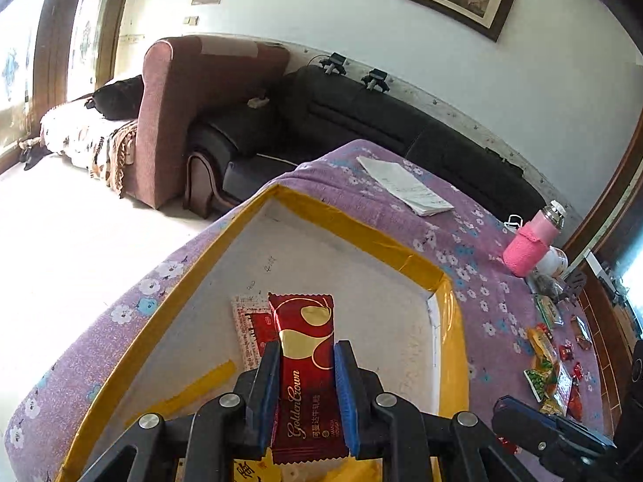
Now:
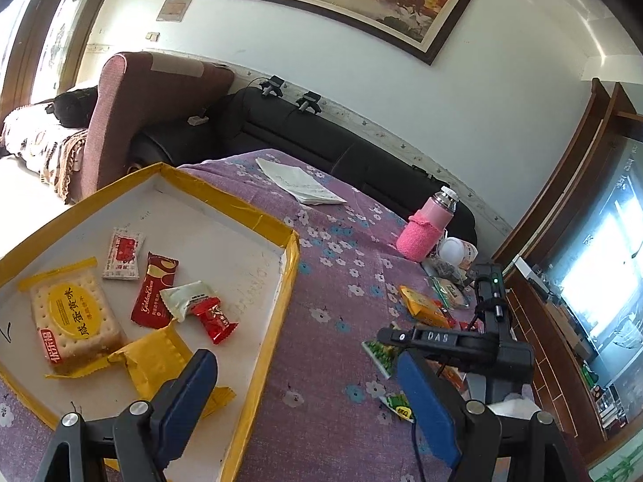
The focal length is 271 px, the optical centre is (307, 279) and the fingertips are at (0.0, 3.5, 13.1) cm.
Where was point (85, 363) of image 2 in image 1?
out of view
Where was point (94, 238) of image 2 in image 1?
[211, 313]
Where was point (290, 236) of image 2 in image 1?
[442, 281]
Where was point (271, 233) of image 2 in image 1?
[419, 275]
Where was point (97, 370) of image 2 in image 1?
out of view
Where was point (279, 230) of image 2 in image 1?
[430, 273]
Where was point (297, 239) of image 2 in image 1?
[452, 286]
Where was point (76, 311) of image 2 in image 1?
[241, 463]
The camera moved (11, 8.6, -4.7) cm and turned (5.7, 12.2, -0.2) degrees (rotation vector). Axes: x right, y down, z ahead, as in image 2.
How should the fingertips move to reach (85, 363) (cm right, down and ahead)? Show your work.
Same point in image 1: out of view, so can't triangulate
Depth by eye ≈ 13.3 cm
Right of the camera ≈ -15.2 cm
Down from the camera ≈ 5.8 cm
From the fingertips = (right, down, depth) − fingertips = (-15.2, 5.8, 13.3) − (0.0, 3.5, 13.1) = (-15.2, 2.3, 0.2) cm
Between the fingers? no
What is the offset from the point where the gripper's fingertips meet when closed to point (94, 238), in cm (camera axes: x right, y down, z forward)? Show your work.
Same point in image 1: (211, 313)
Lens distortion: too large to triangulate
Depth by eye ≈ 20.9 cm
Right of the camera ≈ -21.5 cm
Down from the camera ≈ -4.1 cm
From the fingertips = (right, down, depth) − fingertips = (-21.5, -4.1, 20.9) − (0.0, 3.5, 13.1) = (-21.5, -7.6, 7.8) cm
Between the fingers? no
